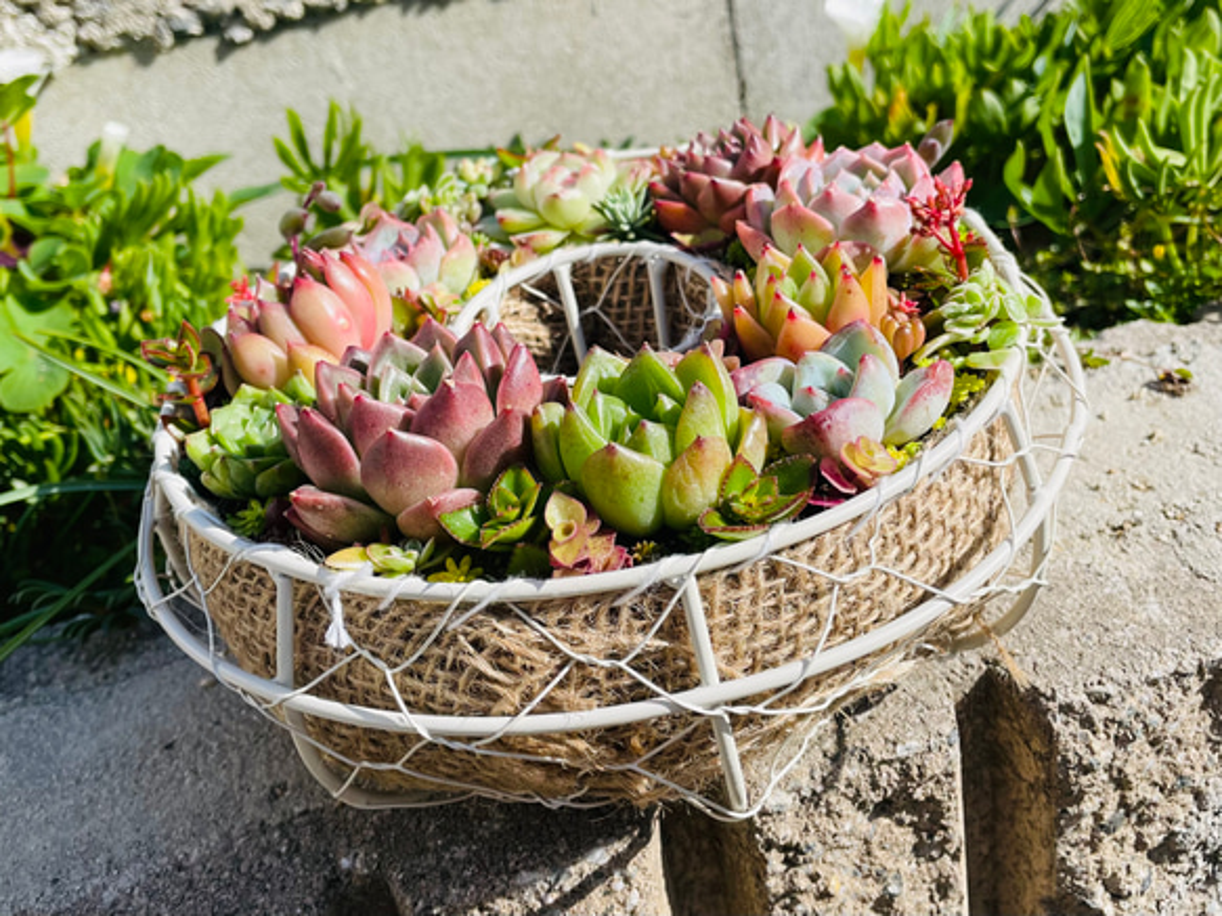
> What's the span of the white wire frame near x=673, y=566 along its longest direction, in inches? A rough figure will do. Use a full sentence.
The longest side of the white wire frame near x=673, y=566 is approximately 11 inches.
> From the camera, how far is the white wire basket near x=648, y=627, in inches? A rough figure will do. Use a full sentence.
The distance between the lens and the white wire basket near x=648, y=627 is 20 inches.
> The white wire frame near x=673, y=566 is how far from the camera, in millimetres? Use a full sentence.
The white wire frame near x=673, y=566 appears at a camera distance of 504 millimetres.
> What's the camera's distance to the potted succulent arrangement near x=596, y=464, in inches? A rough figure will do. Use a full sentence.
The potted succulent arrangement near x=596, y=464 lies at roughly 20 inches from the camera.
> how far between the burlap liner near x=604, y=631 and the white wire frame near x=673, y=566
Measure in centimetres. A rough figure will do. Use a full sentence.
distance from the burlap liner near x=604, y=631 to the white wire frame near x=673, y=566 is roughly 3 centimetres
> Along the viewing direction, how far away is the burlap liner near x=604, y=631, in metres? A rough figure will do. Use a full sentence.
Relative to the camera, the burlap liner near x=604, y=631 sits at a depth of 0.51 metres.
